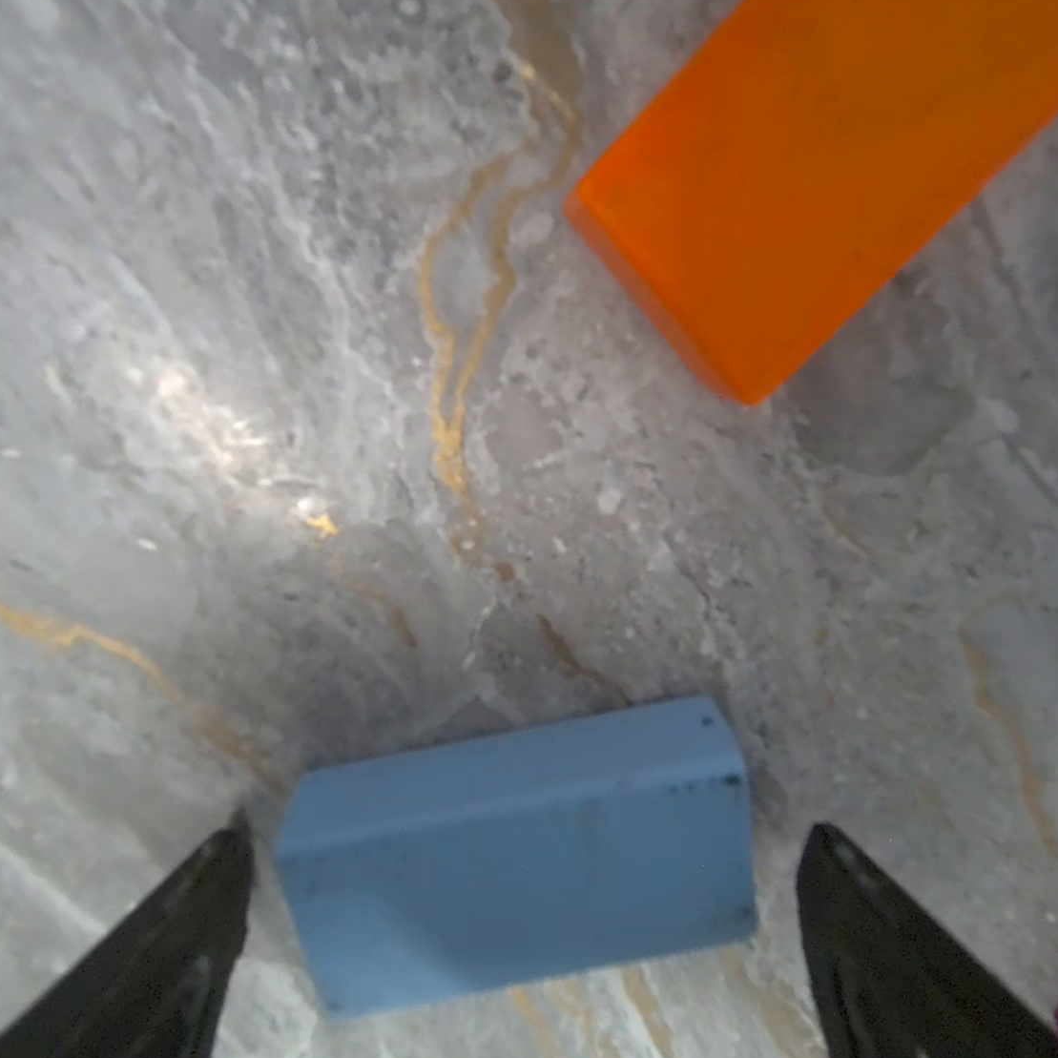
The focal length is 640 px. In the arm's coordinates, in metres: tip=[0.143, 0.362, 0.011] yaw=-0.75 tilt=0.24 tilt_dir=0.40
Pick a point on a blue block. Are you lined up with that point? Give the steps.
Blue block: at (536, 854)
Spot straight below the gripper: (538, 870)
Offset right in the picture ≈ -0.002 m
Offset up in the picture ≈ 0.012 m
Picture right, in the arm's axes = (cos(yaw), sin(yaw)) = (cos(-0.75), sin(-0.75)) = (0.732, -0.682)
Picture up, in the arm's axes = (-sin(yaw), cos(yaw)) = (0.682, 0.732)
Move = offset right · picture right + offset up · picture up = -0.002 · (0.732, -0.682) + 0.012 · (0.682, 0.732) = (0.007, 0.010) m
Goal = tip + move = (0.143, 0.362) + (0.007, 0.010) = (0.150, 0.372) m
Length of the move = √(0.007² + 0.010²) = 0.012 m
Lined up (within 0.02 m)? 0.012 < 0.02, so yes
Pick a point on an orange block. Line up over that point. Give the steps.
Orange block: at (893, 58)
Spot straight below the gripper: (538, 870)
Offset right in the picture ≈ 0.032 m
Offset up in the picture ≈ 0.096 m
Picture right, in the arm's axes = (cos(yaw), sin(yaw)) = (cos(-0.75), sin(-0.75)) = (0.732, -0.682)
Picture up, in the arm's axes = (-sin(yaw), cos(yaw)) = (0.682, 0.732)
Move = offset right · picture right + offset up · picture up = 0.032 · (0.732, -0.682) + 0.096 · (0.682, 0.732) = (0.089, 0.048) m
Goal = tip + move = (0.143, 0.362) + (0.089, 0.048) = (0.232, 0.410) m
Length of the move = √(0.089² + 0.048²) = 0.101 m
Lined up already (within 0.02 m)? 0.101 ≥ 0.02, so no
